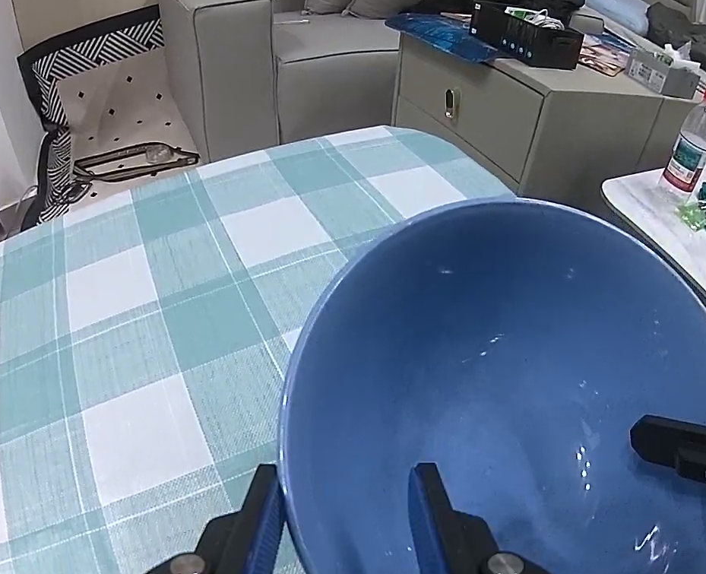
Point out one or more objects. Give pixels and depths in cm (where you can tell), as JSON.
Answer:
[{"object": "grey cabinet", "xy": [536, 110], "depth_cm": 65.1}, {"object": "side table", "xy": [685, 246], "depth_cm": 58.9}, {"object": "large blue bowl", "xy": [513, 384], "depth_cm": 18.9}, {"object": "sofa", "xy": [277, 26]}]

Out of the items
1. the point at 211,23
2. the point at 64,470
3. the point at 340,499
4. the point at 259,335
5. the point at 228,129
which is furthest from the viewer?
the point at 228,129

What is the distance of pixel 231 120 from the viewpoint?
106.6 centimetres

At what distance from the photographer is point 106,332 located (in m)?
0.32

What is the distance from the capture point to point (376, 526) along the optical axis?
140 mm

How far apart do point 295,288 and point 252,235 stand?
0.08 meters

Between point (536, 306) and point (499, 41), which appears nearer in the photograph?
point (536, 306)

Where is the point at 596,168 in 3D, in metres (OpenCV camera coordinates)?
(0.455, -0.239, 0.780)

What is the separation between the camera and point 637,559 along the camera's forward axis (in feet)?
0.43

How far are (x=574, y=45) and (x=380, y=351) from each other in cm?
77.2

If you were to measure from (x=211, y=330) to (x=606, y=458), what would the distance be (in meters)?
0.26

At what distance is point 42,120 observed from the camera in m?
1.38

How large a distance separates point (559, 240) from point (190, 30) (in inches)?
39.68

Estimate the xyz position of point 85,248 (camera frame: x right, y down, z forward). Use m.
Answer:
(-0.246, -0.043, 0.382)

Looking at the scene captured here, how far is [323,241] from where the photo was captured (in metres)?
0.39

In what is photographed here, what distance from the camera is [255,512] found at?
0.09 meters

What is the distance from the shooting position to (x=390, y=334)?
0.558 feet

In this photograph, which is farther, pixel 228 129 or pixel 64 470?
pixel 228 129
